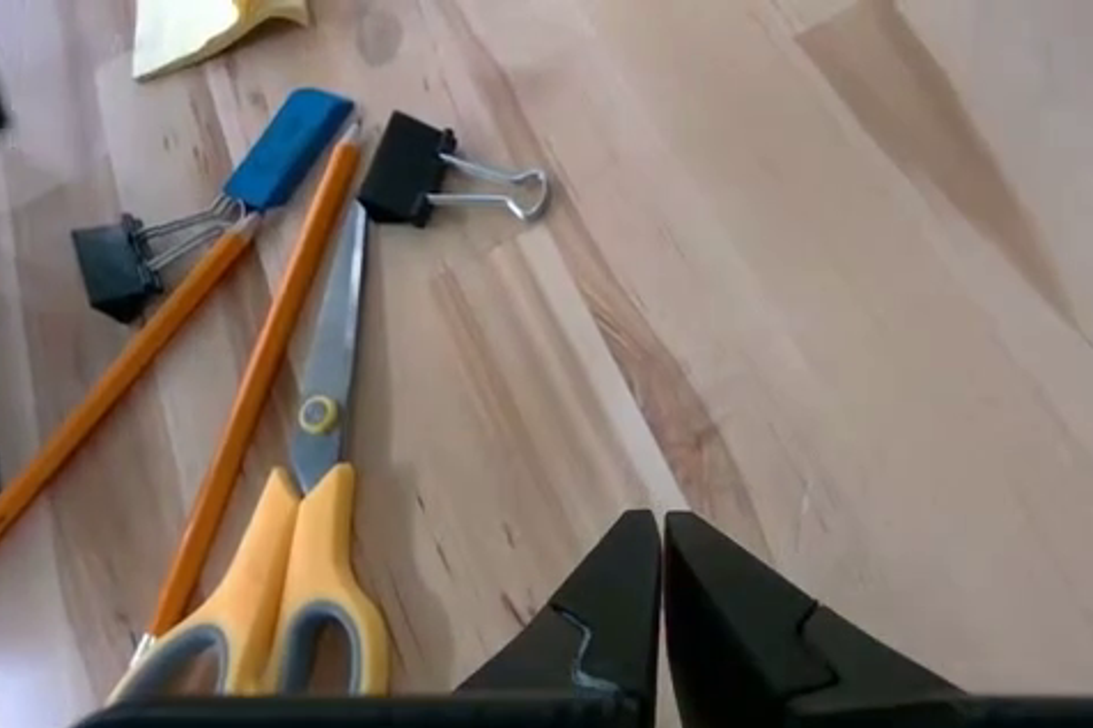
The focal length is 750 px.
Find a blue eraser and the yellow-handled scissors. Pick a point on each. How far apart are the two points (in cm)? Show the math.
Blue eraser: at (311, 115), depth: about 24.2 cm
Yellow-handled scissors: at (285, 595), depth: about 18.7 cm
Gap across the image: about 14.5 cm
Depth gap = 24.2 - 18.7 = 5.5 cm
Distance = sqrt(gap across the image^2 + depth gap^2) = sqrt(14.5^2 + 5.5^2) = 15.5 cm
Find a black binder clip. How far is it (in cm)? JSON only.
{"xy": [402, 194], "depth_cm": 22.1}
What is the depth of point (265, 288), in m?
0.230
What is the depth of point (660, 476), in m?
0.184
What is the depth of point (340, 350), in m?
0.212
